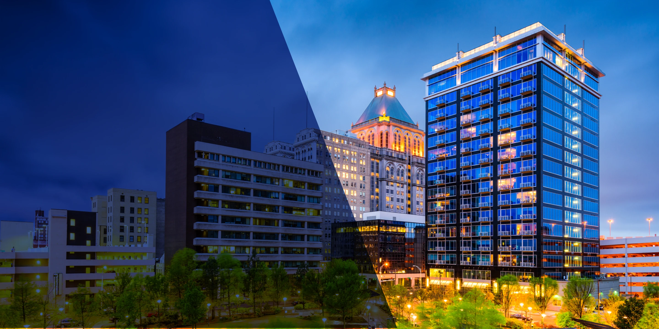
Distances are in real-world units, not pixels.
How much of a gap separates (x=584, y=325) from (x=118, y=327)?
190 feet

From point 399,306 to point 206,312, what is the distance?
32.8 metres

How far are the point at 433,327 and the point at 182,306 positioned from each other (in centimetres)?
3342

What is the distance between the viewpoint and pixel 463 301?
5469 centimetres

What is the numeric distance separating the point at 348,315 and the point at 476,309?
920 inches

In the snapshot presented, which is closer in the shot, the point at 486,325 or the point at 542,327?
the point at 486,325

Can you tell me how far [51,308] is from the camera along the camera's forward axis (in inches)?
2719

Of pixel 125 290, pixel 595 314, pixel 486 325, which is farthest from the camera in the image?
pixel 125 290

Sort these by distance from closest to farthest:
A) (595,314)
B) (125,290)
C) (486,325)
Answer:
(486,325) < (595,314) < (125,290)

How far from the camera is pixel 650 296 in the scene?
74562 mm

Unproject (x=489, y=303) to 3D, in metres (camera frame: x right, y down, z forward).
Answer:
(22.20, 19.37, 64.25)

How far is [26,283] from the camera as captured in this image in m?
69.2

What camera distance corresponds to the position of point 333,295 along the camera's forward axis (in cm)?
6856

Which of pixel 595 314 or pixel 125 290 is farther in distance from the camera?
pixel 125 290

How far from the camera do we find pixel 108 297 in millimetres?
71000

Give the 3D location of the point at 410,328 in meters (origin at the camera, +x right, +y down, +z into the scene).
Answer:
(8.77, 17.86, 50.25)

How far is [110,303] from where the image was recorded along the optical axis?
235 feet

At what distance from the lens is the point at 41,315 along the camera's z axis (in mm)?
60031

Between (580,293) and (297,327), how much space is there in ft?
157

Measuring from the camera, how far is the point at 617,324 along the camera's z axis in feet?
187

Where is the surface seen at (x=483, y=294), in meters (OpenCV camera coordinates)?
(23.45, 19.85, 70.50)

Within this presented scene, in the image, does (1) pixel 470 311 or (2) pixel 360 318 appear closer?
(1) pixel 470 311

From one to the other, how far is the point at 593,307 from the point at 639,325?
24.2 meters
